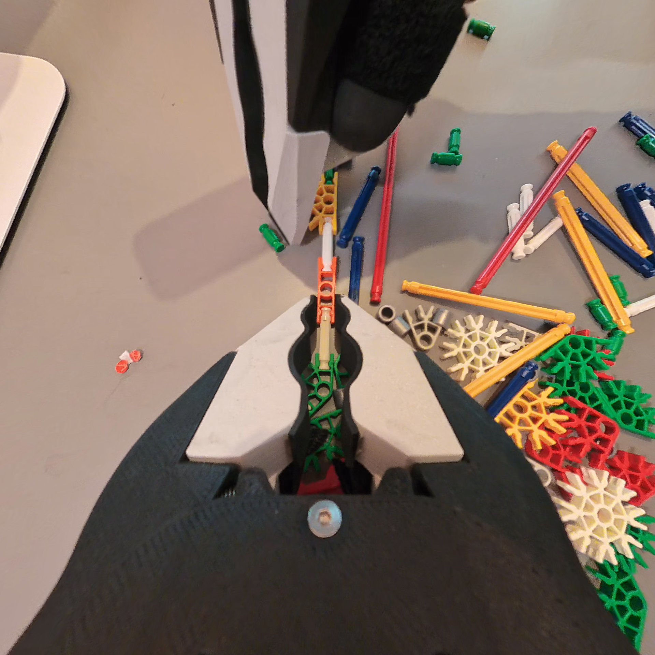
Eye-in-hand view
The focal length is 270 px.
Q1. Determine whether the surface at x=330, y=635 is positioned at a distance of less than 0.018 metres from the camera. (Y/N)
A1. N

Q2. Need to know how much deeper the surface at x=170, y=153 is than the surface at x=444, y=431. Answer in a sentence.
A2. Seen from the camera, the surface at x=170, y=153 lies further off than the surface at x=444, y=431 by about 0.103 metres.

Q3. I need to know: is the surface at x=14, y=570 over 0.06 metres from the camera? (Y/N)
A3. Y

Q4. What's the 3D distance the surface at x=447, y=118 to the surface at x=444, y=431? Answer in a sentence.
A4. The actual distance between the surface at x=447, y=118 and the surface at x=444, y=431 is close to 0.202 metres.

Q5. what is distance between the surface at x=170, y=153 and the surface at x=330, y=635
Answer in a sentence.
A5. The distance of the surface at x=170, y=153 from the surface at x=330, y=635 is about 0.225 metres.

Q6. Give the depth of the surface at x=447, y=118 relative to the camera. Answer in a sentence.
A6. In camera coordinates, the surface at x=447, y=118 has a depth of 0.179 metres.

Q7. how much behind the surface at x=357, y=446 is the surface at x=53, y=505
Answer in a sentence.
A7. With the surface at x=357, y=446 set to zero depth, the surface at x=53, y=505 sits at 0.062 metres.

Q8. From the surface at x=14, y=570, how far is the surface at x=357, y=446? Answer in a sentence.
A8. As the crow flies, the surface at x=14, y=570 to the surface at x=357, y=446 is 0.182 metres.

